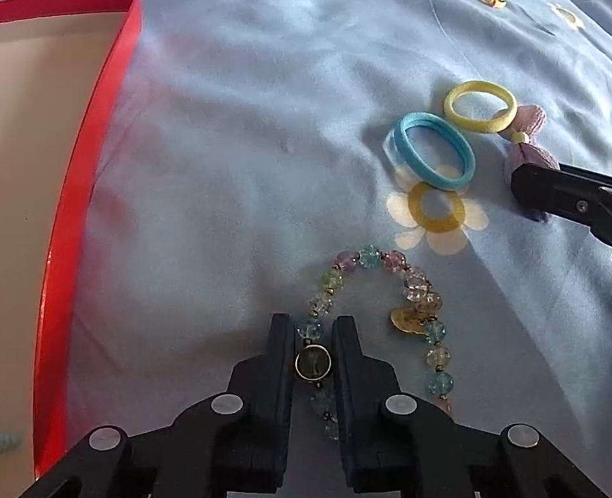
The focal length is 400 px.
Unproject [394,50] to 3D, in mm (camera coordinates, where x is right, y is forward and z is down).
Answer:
(48, 193, -106)

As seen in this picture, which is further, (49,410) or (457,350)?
(457,350)

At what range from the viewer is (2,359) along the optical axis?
3.99 inches

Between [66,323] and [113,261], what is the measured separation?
0.088ft

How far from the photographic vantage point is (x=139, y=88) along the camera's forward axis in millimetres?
162

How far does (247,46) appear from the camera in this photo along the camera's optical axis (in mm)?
182

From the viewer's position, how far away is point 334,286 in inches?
5.18

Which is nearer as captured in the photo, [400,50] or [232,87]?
[232,87]

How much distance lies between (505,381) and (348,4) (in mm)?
215

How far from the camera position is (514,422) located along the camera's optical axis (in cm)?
11.0

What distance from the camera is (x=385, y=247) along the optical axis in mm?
142

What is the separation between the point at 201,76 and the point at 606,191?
17.8 cm

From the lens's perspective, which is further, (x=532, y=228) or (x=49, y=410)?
(x=532, y=228)

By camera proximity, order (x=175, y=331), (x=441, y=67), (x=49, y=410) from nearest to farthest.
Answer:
(x=49, y=410) < (x=175, y=331) < (x=441, y=67)

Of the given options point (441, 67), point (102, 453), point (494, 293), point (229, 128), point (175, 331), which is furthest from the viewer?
point (441, 67)

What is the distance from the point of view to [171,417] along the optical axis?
0.103 meters

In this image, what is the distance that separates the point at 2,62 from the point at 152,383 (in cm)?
18.8

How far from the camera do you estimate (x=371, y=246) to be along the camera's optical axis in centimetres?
14.2

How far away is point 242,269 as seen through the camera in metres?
0.130

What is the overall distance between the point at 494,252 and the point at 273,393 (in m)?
0.106

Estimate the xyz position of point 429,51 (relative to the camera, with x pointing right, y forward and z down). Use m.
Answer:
(0.070, 0.198, -0.111)

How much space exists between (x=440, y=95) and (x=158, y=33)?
0.153 metres

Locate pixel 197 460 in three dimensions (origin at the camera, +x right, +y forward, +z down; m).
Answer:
(-0.020, 0.065, 0.039)
